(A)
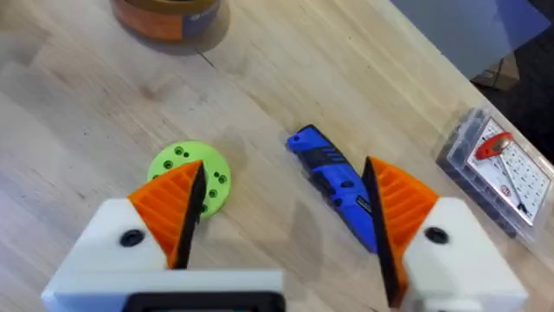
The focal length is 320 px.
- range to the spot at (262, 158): 40 centimeters.
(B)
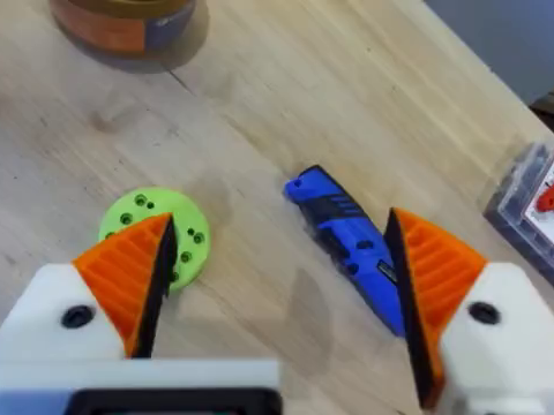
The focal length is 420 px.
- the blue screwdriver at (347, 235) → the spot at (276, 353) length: 12 centimeters.
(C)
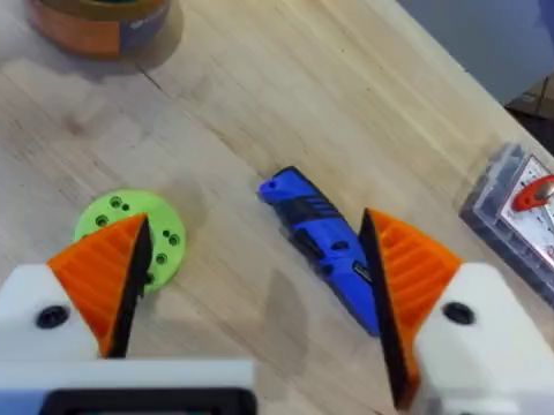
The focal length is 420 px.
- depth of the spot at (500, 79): 141 centimeters.
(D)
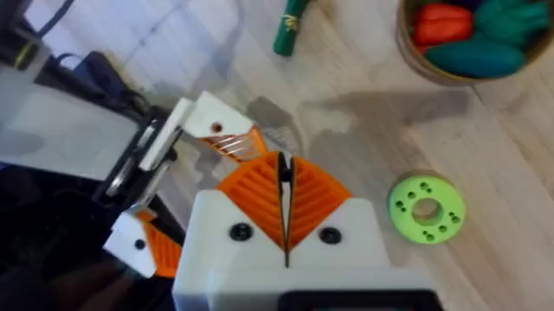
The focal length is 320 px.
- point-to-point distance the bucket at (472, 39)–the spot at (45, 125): 37 centimeters.
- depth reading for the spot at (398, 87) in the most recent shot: 40 centimeters.
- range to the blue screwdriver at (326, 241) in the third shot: 39 centimeters.
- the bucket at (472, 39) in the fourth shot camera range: 31 centimeters.
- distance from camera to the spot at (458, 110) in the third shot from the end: 52 centimeters.
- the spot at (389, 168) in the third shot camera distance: 48 centimeters.
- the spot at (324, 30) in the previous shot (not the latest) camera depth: 50 centimeters.
